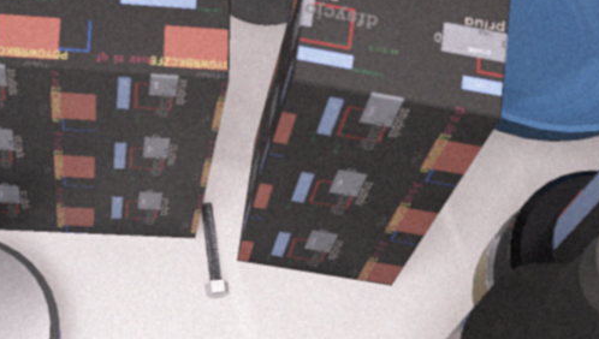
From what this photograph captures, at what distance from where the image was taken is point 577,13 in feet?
2.421

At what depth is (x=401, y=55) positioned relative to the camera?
0.499m

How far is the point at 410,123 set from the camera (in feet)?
1.668

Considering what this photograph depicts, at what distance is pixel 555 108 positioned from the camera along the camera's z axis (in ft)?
2.335

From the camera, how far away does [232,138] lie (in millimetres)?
691

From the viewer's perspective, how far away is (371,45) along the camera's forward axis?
49.8 cm

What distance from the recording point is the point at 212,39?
51.8cm

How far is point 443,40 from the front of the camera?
0.503 m

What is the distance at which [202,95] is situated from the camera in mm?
524
